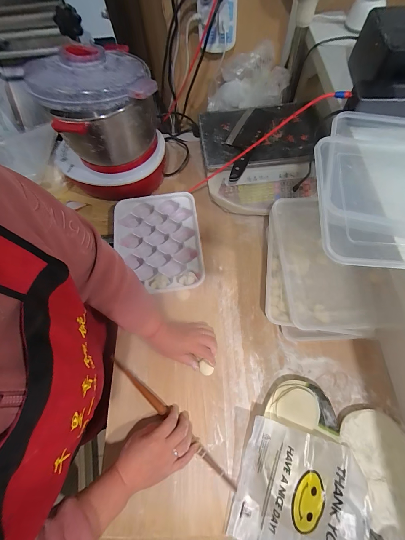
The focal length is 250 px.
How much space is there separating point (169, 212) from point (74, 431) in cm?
54.0

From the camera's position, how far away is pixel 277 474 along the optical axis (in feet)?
1.407

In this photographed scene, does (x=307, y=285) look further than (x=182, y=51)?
No

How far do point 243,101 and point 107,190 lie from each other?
464 millimetres

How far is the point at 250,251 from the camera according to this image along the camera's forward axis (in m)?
0.635

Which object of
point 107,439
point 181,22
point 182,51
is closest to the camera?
point 107,439

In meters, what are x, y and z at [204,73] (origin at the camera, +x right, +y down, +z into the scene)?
(0.007, -0.567, 0.711)

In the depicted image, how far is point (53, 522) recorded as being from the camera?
319 millimetres

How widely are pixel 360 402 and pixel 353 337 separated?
12.8 cm

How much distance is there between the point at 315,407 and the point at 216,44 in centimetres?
86.6

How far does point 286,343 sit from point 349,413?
165mm

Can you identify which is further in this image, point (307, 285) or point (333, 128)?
point (307, 285)

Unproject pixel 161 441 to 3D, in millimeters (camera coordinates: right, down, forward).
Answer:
(-72, 298, 428)

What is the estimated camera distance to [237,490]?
1.448 ft

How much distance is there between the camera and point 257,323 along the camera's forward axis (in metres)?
0.572

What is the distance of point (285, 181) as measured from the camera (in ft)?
2.082

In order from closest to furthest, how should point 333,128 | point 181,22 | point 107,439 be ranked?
point 333,128
point 107,439
point 181,22

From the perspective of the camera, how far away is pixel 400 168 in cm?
39.0

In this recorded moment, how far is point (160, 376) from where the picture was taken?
53.7 cm

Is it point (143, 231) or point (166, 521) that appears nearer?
point (166, 521)

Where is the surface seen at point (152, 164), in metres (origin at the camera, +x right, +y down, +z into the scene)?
(-0.132, -0.278, 0.651)

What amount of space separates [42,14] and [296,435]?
99.7 centimetres

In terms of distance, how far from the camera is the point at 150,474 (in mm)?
411
